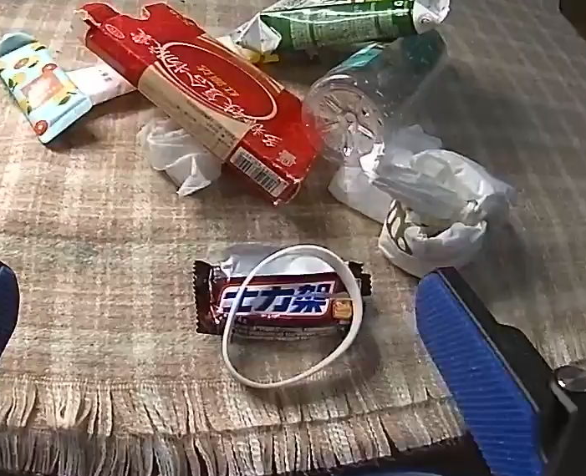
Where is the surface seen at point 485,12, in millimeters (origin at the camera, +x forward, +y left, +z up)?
(514, -226, 239)

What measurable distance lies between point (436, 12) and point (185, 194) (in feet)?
0.60

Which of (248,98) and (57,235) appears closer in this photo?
(57,235)

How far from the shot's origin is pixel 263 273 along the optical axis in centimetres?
26.5

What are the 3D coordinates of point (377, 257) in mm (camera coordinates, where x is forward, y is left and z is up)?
(291, -48, -12)

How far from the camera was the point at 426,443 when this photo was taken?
236 millimetres

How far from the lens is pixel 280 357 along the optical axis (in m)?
0.25

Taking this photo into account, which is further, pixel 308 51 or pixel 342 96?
pixel 308 51

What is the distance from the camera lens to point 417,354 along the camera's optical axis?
263 millimetres

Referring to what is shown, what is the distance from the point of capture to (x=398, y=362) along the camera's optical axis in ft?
0.85

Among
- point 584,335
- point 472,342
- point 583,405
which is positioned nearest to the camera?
point 583,405

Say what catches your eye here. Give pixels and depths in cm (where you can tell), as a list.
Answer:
- brown candy bar wrapper (282, 297): 24.6 cm
- green-white pack (344, 17): 30.1 cm
- small blue pack (39, 88): 28.0 cm
- checked cloth (60, 234): 24.5 cm
- white ring (294, 377)
- clear bottle (378, 92)

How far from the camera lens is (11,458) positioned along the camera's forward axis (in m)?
0.19

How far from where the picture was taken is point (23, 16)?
0.34 metres

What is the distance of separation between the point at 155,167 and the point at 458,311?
215 millimetres

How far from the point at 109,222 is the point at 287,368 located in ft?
0.38

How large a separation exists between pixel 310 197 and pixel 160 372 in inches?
5.22

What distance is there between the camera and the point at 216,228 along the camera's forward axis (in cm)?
27.3
